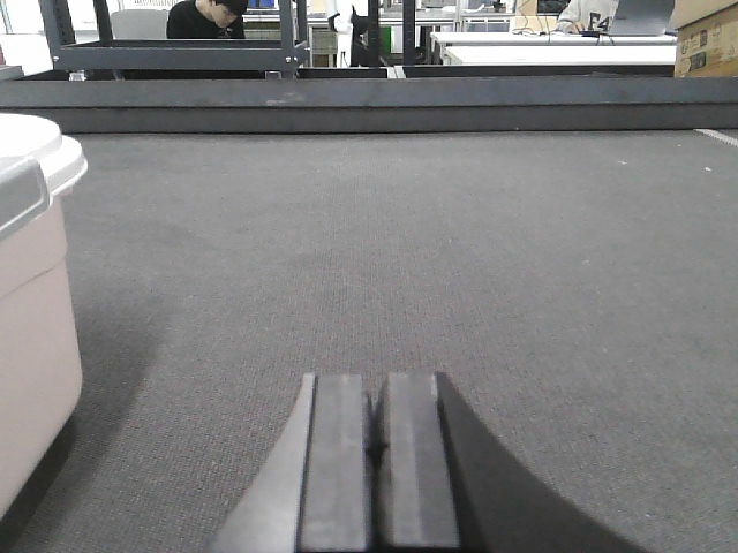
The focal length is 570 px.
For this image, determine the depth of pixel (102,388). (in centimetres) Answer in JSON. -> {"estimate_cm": 35.0}
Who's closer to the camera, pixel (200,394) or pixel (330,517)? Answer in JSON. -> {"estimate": "pixel (330,517)"}
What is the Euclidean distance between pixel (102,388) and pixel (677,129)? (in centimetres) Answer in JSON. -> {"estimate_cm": 93.3}
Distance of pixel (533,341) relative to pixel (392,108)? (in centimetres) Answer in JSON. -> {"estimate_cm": 60.6}
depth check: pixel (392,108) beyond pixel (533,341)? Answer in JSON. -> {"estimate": true}
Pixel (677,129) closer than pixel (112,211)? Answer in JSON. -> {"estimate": false}
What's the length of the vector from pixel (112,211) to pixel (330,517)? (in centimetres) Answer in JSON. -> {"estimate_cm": 62.0}
